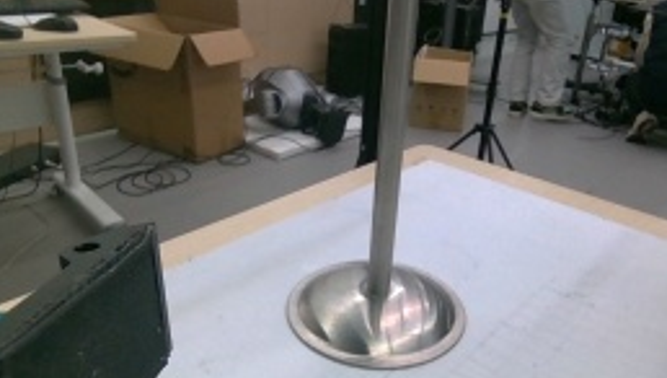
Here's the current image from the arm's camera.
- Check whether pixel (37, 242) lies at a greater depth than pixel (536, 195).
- Yes.
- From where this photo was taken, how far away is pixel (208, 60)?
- 8 ft.
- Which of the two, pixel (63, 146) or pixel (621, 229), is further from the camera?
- Pixel (63, 146).
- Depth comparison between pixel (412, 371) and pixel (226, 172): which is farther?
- Pixel (226, 172).
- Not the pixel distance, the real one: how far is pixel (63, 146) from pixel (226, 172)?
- 2 ft.
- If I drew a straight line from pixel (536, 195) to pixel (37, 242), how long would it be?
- 5 ft.
